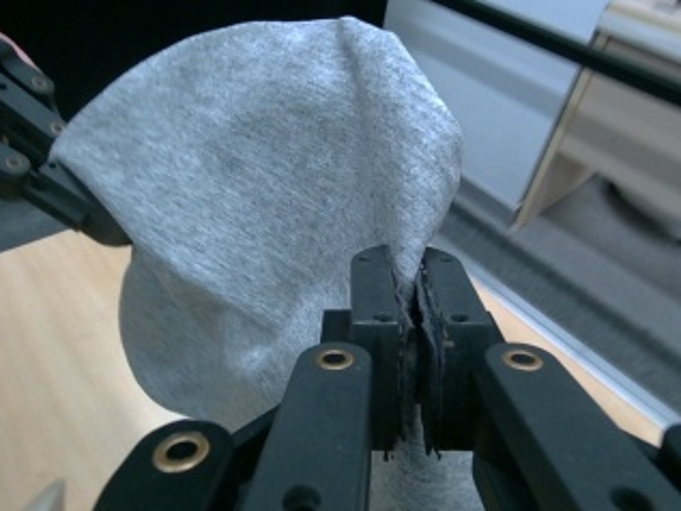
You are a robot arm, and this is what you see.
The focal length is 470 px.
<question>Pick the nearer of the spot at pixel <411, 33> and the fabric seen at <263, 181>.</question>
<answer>fabric seen at <263, 181></answer>
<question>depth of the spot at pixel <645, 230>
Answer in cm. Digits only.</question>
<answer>164.1</answer>
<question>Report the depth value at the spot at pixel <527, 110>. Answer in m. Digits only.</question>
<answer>1.386</answer>
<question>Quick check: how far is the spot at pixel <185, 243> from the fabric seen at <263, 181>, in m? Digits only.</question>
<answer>0.038</answer>
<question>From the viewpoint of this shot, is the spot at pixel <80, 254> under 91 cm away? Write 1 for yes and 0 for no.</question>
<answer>1</answer>
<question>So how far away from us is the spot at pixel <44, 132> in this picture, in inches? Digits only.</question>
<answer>7.3</answer>
